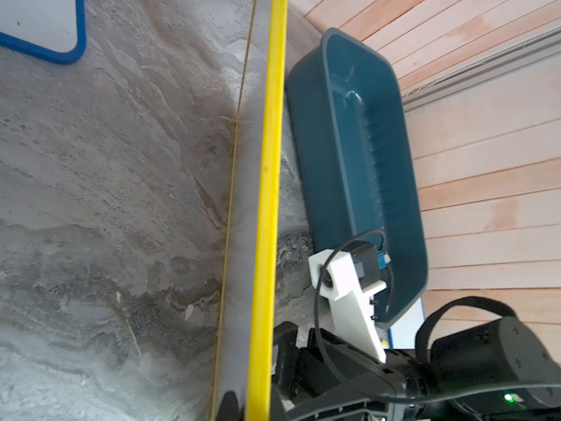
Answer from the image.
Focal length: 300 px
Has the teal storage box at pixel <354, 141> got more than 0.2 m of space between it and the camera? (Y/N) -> Y.
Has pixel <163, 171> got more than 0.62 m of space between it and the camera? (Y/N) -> N.
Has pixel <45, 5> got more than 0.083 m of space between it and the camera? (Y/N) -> Y.
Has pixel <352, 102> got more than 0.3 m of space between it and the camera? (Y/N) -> Y.
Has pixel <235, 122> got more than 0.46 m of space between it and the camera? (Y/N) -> N.
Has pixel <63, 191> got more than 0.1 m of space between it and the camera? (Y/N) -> Y.
